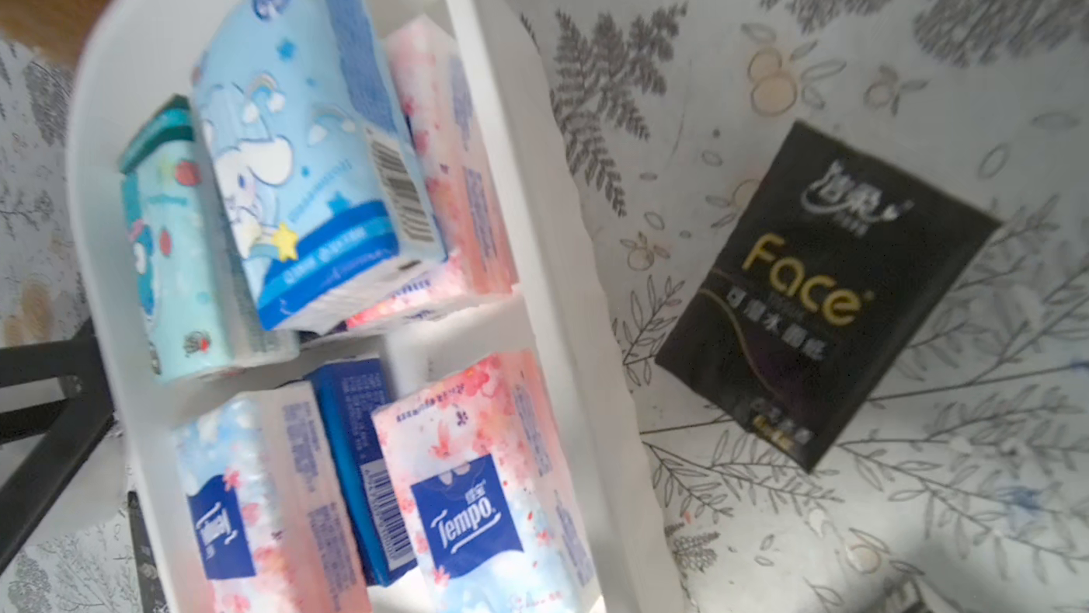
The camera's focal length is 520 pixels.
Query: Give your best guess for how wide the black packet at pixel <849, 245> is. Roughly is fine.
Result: about 4 cm
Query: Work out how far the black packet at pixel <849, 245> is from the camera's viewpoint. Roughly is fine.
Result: about 11 cm
